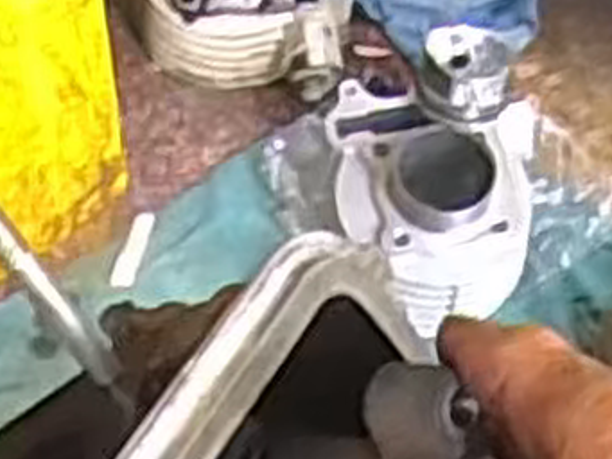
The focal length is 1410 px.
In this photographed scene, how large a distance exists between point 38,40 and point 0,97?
0.110 feet

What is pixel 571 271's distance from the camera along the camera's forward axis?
0.807 m

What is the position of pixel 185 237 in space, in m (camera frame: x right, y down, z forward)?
(-0.069, 0.005, 0.814)

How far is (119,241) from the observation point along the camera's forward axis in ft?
2.700

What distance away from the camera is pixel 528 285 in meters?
0.809

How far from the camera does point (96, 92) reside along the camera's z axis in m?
0.748

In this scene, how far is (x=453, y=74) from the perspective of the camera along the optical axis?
0.754m

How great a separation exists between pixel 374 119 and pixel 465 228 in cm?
8.0

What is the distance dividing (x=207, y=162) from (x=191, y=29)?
0.079m

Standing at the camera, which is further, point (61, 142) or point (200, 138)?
point (200, 138)

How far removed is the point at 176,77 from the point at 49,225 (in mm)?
166

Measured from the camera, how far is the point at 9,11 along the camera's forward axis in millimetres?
667

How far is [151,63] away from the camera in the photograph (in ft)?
2.973

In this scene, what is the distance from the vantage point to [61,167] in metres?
0.757

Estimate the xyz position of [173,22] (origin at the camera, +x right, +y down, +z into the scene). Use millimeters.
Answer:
(-79, -124, 856)

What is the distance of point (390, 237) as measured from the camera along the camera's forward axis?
74.6 centimetres

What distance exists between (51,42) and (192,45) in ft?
0.557

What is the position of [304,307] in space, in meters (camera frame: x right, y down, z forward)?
(0.000, 0.013, 0.240)

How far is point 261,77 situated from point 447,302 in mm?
214
